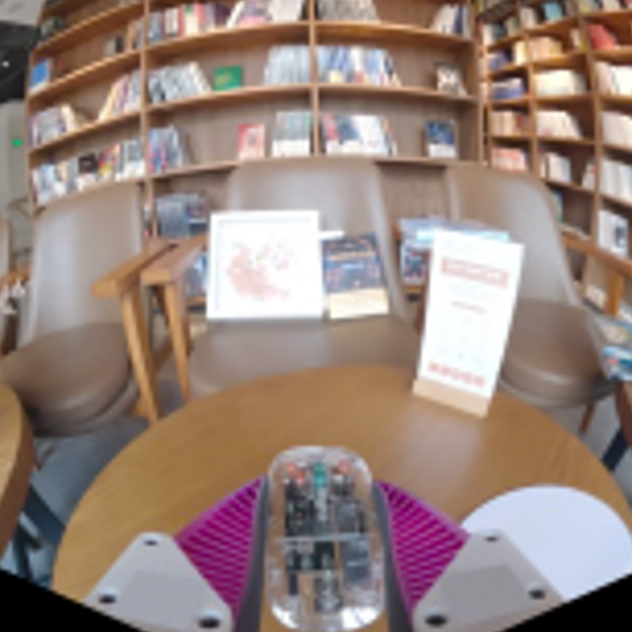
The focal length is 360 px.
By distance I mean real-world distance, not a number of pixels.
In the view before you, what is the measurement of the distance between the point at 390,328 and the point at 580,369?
476mm

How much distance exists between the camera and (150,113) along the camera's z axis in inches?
60.38

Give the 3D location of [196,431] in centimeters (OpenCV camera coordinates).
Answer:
(-14.8, 13.9, 41.1)

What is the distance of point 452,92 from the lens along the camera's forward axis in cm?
159.4

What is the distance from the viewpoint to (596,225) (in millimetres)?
1829

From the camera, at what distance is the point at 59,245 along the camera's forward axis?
3.061 feet

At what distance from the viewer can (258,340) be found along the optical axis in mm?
818

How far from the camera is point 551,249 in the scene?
1.02m

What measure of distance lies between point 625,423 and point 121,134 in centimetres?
245.1

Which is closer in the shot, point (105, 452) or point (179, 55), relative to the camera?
point (105, 452)

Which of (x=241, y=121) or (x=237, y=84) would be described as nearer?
(x=237, y=84)

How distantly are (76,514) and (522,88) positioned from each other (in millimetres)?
3732

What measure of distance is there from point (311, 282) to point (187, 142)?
1454 mm

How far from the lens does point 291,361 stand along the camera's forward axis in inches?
28.80

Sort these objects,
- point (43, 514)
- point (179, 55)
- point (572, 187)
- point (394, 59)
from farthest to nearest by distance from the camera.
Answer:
point (572, 187)
point (394, 59)
point (179, 55)
point (43, 514)

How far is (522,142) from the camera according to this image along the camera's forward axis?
2.75 metres

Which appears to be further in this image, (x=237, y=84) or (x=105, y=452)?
(x=237, y=84)

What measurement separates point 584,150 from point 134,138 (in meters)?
3.14

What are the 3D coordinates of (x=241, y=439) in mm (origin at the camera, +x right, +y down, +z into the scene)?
(-88, 143, 400)

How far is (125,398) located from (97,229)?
0.55 meters

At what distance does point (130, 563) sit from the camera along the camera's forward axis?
0.07 meters

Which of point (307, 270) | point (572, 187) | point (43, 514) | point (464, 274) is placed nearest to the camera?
point (464, 274)

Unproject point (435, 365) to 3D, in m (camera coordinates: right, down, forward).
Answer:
(0.157, 0.063, 0.455)
